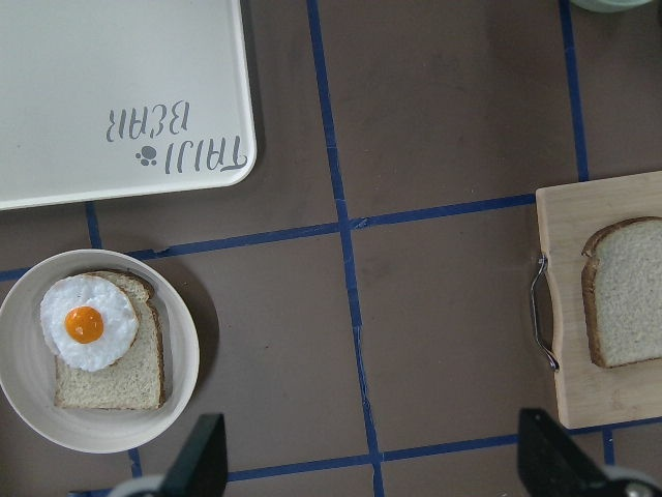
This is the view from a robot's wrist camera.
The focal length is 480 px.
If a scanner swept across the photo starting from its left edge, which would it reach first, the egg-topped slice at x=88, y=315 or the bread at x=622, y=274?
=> the egg-topped slice
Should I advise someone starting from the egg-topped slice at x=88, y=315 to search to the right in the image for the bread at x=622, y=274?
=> yes
